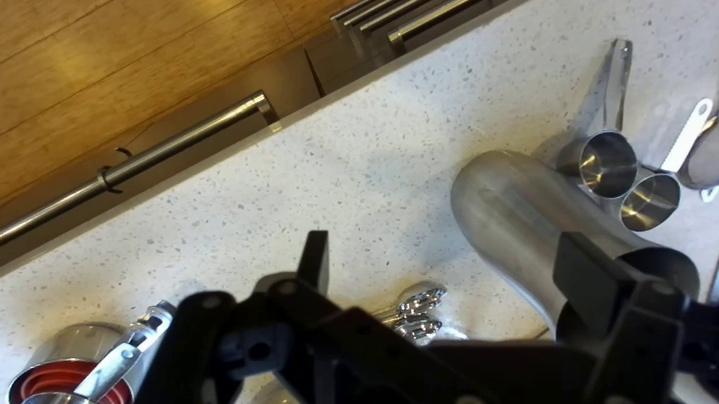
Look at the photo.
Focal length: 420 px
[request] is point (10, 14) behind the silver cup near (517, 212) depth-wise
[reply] Yes.
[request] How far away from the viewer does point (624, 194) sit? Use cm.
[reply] 33.2 cm.
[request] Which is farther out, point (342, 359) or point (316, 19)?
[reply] Point (316, 19).
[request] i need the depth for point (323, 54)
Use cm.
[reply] 68.7 cm.
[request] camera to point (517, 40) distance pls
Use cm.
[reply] 31.2 cm.
